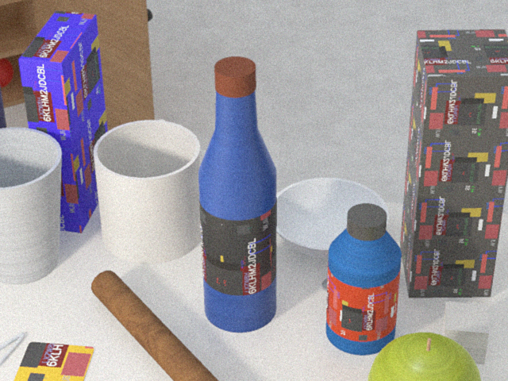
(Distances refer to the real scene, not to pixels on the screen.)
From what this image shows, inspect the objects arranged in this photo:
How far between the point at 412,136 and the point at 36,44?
321mm

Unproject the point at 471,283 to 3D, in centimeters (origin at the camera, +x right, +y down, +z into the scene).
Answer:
(18.0, 7.7, 99.5)

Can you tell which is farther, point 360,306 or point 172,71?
point 172,71

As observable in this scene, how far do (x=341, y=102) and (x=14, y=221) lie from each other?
76.79 inches

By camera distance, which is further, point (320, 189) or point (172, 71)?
point (172, 71)

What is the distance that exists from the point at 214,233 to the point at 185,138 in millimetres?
160

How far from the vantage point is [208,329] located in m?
0.98

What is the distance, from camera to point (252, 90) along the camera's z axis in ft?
2.83

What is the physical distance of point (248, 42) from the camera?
3110 millimetres

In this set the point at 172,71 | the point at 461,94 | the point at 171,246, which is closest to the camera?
the point at 461,94

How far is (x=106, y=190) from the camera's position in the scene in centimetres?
101.5

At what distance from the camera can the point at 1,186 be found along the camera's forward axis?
1.04m

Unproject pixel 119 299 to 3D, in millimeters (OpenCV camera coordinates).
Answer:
(-109, 88, 970)

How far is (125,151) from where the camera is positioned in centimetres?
107.2

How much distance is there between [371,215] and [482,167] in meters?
0.10

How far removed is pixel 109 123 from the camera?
2.74 meters

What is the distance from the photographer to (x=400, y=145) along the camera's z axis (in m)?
2.72
